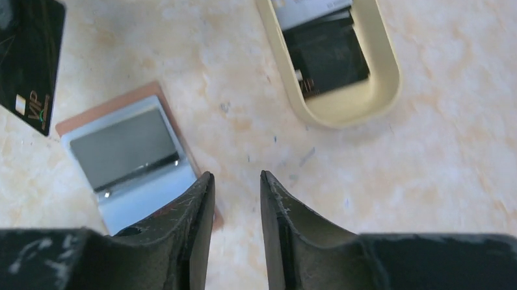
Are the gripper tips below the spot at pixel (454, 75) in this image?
Yep
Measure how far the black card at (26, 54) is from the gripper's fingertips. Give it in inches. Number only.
5.6
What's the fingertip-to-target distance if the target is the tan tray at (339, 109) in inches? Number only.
7.5
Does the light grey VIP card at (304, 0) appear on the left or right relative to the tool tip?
right
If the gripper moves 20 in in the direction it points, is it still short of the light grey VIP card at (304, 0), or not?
Nope
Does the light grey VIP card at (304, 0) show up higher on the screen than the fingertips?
Yep
